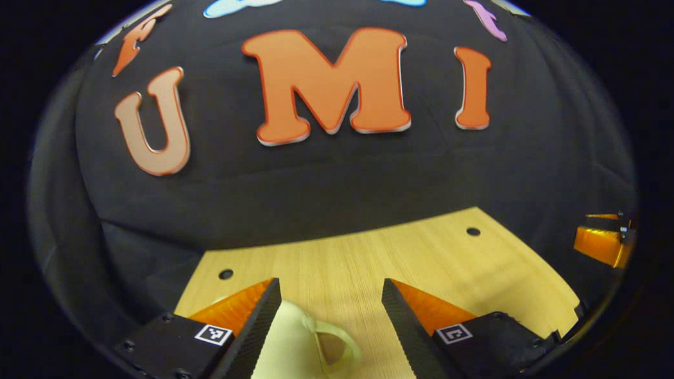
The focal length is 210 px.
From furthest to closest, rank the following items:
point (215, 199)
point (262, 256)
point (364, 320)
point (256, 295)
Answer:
point (262, 256)
point (215, 199)
point (364, 320)
point (256, 295)

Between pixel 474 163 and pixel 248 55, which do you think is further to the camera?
pixel 474 163

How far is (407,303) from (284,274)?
0.501m

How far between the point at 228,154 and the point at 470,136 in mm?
605

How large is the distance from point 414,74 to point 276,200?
1.514ft

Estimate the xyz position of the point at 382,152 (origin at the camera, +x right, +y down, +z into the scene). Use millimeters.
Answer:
(100, -94, 441)

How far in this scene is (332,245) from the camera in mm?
628

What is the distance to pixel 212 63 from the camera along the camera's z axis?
27.2cm

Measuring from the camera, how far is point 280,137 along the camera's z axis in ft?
1.279

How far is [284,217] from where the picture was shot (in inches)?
20.59

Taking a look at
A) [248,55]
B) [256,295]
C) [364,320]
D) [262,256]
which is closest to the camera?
[256,295]

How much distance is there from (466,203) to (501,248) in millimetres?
249

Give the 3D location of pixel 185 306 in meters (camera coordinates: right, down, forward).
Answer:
(-0.430, 0.370, 0.370)

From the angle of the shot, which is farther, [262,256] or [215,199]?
[262,256]

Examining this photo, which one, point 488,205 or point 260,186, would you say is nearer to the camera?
point 260,186

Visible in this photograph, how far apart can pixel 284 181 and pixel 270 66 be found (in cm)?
28.8

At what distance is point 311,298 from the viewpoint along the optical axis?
43.6 centimetres

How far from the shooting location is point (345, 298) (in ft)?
1.404

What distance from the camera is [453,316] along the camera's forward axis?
0.250 feet

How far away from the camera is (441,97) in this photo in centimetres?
38.6

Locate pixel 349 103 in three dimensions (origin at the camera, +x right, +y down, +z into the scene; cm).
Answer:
(2.6, -19.0, 36.8)

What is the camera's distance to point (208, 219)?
497 millimetres

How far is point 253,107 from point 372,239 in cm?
50.1
